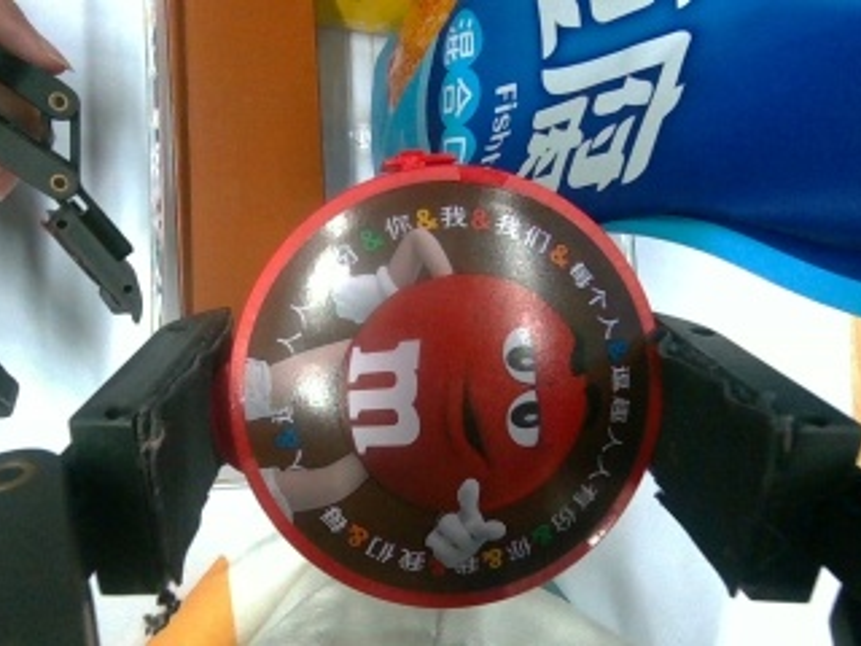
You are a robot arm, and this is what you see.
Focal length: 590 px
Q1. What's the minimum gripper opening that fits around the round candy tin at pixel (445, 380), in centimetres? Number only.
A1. 6.4

